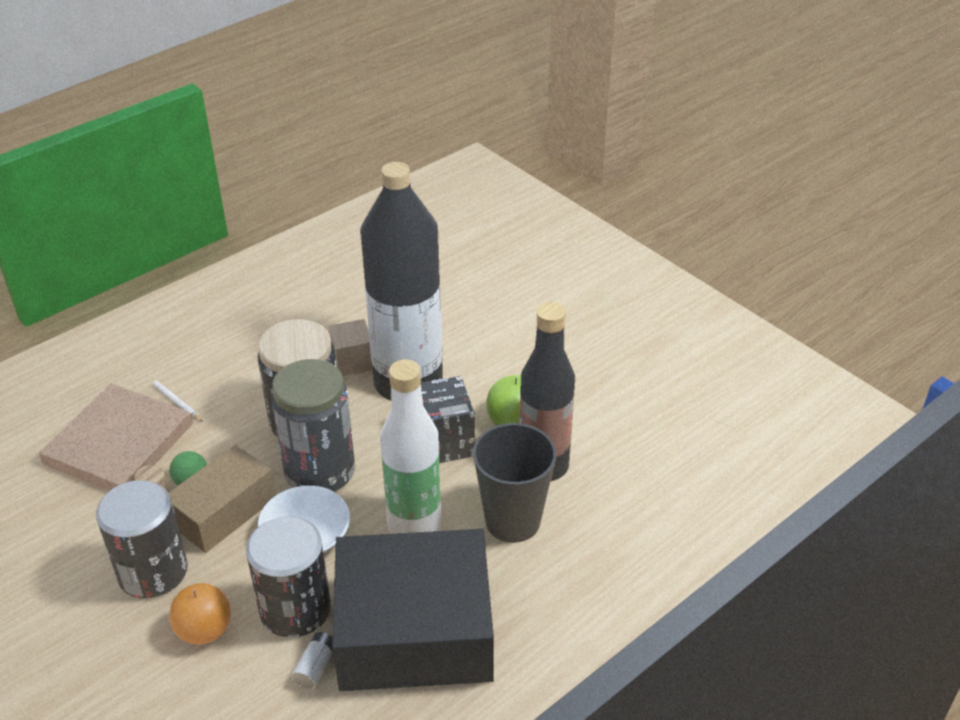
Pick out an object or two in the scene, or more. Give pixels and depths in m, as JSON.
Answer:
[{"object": "bottle", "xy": [549, 385], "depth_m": 1.249}, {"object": "pen", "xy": [176, 400], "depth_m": 1.439}]

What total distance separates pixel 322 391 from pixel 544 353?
240mm

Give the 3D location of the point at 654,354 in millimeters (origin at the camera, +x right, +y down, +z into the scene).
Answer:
(225, -7, 1509)

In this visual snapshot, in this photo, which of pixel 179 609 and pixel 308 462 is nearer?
pixel 179 609

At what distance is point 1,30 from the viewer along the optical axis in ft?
11.439

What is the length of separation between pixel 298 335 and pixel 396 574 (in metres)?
0.328

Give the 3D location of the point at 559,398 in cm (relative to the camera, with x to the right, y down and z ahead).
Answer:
(8.6, 4.1, 126.0)

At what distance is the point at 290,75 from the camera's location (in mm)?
3784

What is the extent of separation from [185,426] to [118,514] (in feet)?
0.806

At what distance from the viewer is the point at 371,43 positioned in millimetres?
3945

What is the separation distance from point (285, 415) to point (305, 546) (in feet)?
0.558

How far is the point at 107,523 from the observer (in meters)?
1.161

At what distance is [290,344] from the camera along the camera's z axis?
1331 millimetres

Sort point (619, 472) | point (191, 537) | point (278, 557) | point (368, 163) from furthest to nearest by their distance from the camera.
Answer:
point (368, 163), point (619, 472), point (191, 537), point (278, 557)

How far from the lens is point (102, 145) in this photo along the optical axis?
273.6 cm

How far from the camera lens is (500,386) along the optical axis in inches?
54.18

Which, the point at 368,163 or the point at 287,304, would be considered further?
the point at 368,163

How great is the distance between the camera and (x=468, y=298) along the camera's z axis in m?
1.595
